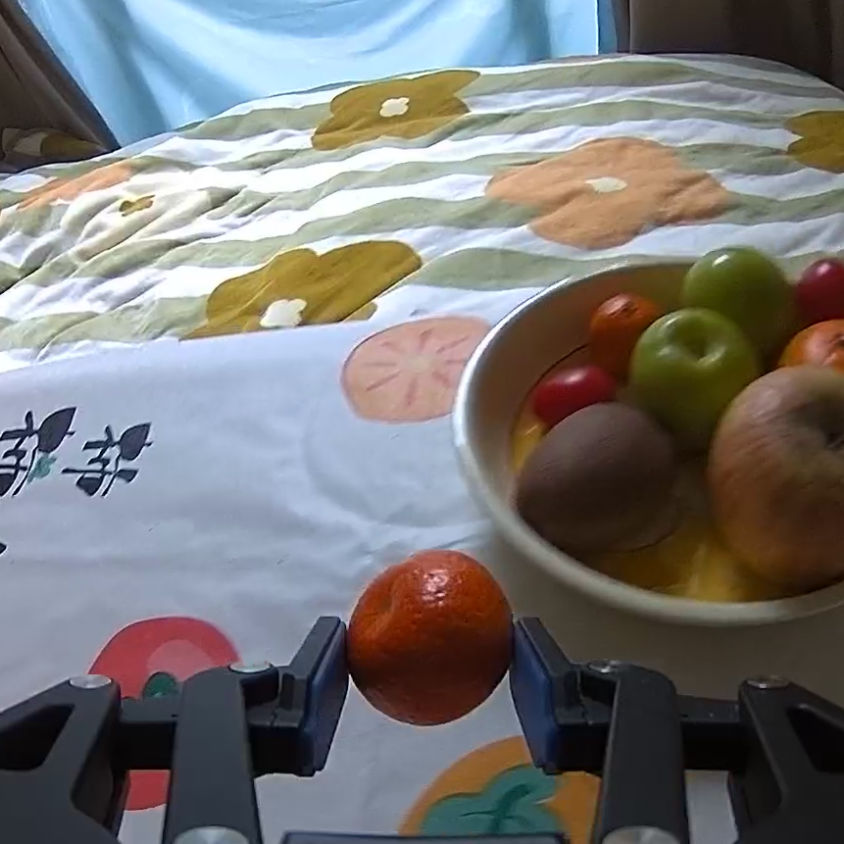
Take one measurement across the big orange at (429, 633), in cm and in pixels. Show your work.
Actual size ≈ 3.3 cm
Endpoints: (429, 551), (429, 724)
Apparent size = 724 − 551 = 173 px
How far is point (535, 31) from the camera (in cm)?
138.2
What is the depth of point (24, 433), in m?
0.40
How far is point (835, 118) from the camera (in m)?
0.87
